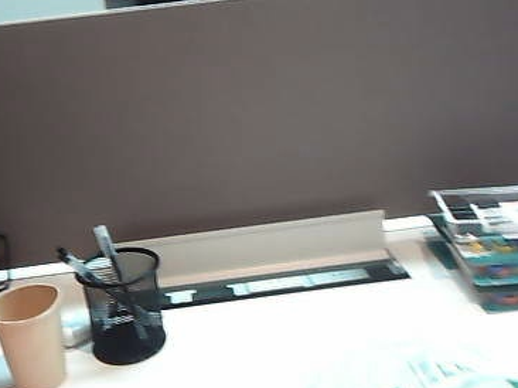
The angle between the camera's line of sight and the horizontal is 21 deg.
